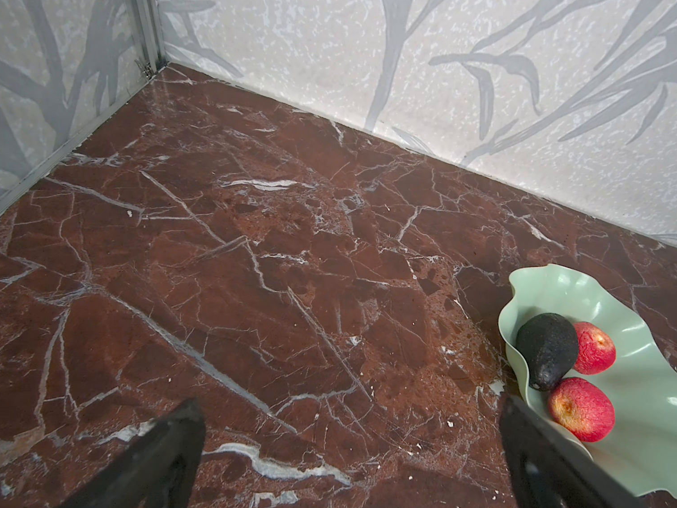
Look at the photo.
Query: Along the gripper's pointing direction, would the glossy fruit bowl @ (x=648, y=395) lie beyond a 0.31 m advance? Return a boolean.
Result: False
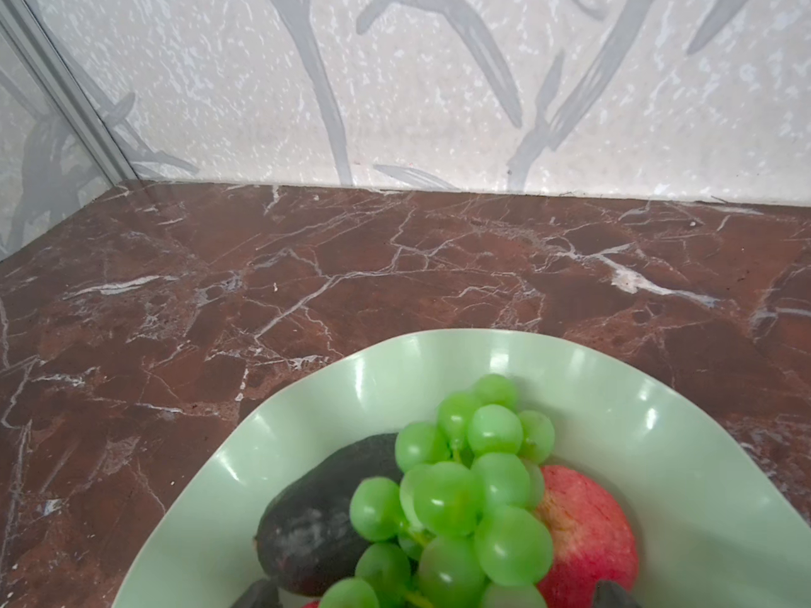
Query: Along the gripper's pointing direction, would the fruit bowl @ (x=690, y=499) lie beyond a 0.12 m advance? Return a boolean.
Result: False
